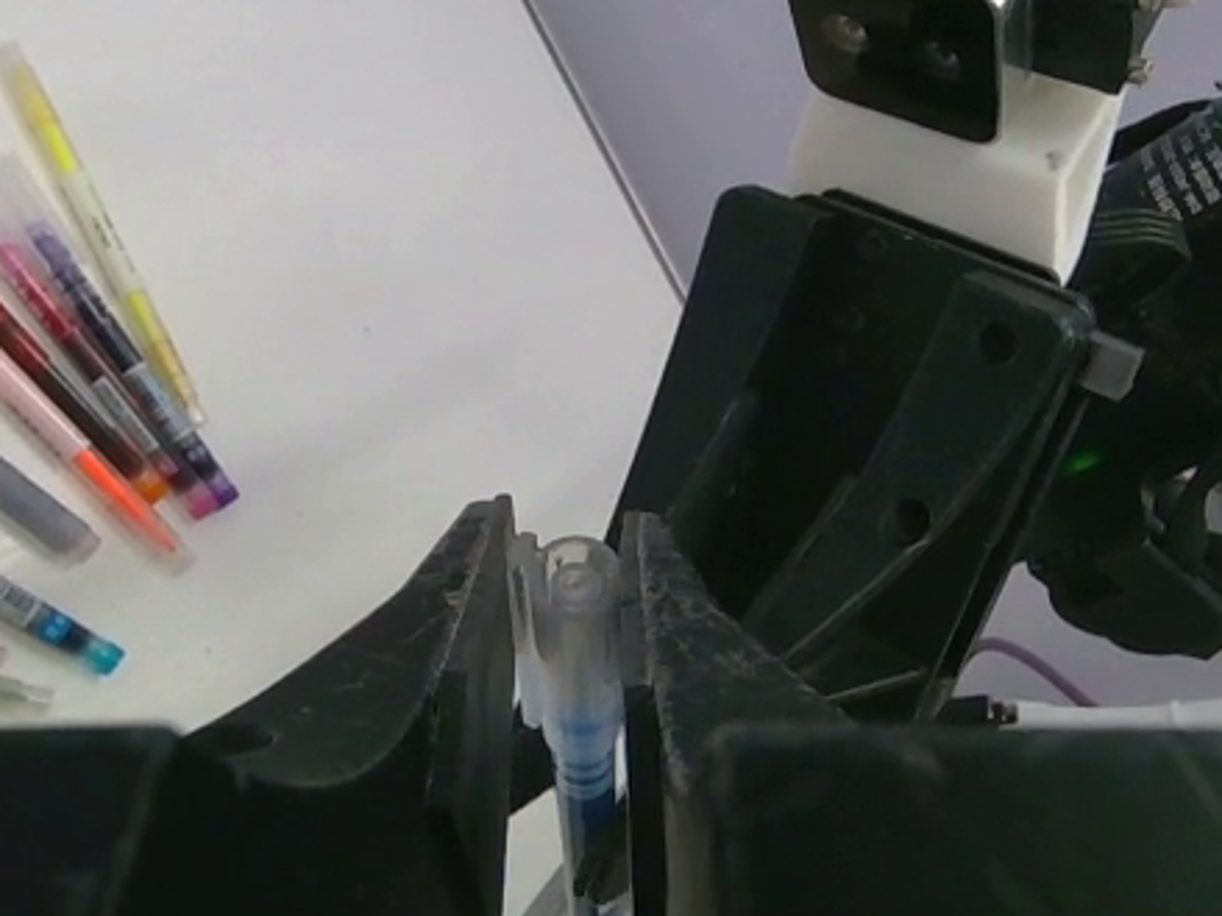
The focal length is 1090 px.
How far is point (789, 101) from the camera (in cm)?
71.8
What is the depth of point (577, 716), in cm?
15.0
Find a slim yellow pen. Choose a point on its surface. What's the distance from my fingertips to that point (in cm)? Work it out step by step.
Where the fingertips would meet: at (571, 530), depth: about 14.9 cm
Slim yellow pen: at (15, 73), depth: about 38.6 cm
Ahead = object depth - fingertip depth = 38.6 - 14.9 = 23.7 cm
Right of the fingertips: about -20.8 cm
Down from the fingertips: about -13.7 cm
Total distance = sqrt(ahead^2 + right^2 + down^2) = sqrt(23.7^2 + (-20.8)^2 + (-13.7)^2) = 34.4 cm
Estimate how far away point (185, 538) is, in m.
0.372
